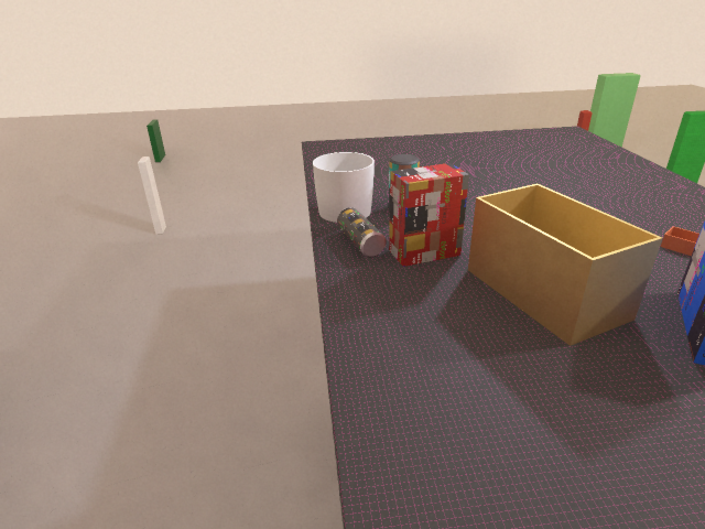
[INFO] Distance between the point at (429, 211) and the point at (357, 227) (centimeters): 15
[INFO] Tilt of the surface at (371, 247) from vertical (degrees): 0
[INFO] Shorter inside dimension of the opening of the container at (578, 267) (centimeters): 13
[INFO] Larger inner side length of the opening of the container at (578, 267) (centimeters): 23
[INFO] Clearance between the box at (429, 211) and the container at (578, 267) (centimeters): 5
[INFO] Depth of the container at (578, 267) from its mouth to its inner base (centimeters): 14
